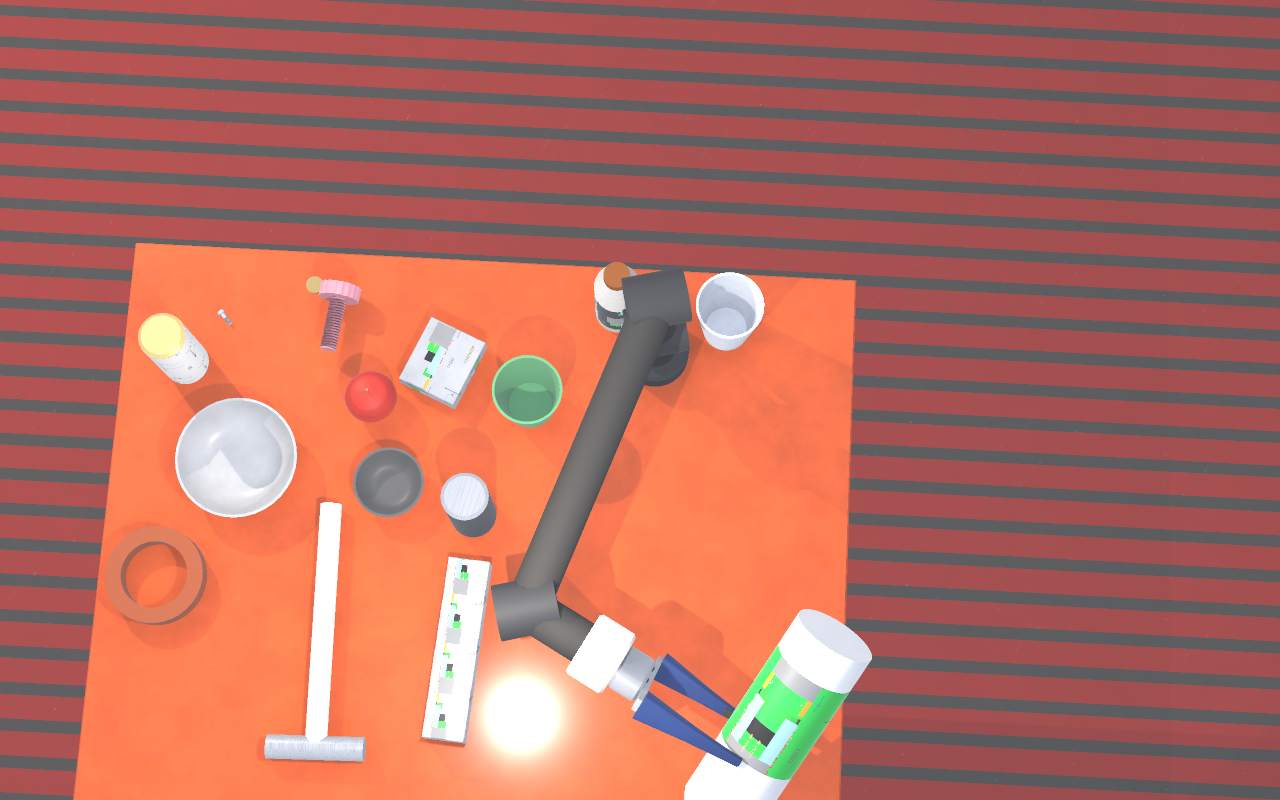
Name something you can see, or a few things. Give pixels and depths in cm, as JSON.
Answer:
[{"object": "can", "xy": [468, 504], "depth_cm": 217.4}]

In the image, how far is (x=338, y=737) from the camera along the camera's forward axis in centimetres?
223.2

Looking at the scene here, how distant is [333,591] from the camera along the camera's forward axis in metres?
2.267

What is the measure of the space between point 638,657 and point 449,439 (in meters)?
0.390

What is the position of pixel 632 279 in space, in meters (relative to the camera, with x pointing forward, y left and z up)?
(2.106, 0.008, 0.128)

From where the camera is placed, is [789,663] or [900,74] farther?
[900,74]

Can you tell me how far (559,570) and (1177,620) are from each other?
1302 mm

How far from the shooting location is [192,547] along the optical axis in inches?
89.51

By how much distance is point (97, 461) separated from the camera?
3.057 m

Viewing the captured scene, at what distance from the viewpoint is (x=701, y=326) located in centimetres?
229.1

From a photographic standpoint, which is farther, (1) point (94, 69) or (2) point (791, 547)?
(1) point (94, 69)

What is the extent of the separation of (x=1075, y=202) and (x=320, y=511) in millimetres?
1438

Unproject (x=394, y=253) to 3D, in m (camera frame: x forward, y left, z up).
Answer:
(3.131, 0.387, 0.231)

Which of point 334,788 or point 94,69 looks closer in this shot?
point 334,788

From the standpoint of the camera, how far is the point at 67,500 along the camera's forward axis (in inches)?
119.83

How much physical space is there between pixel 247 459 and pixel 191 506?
84 millimetres

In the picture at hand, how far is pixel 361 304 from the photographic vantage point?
236.1cm

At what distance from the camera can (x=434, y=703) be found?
87.56 inches
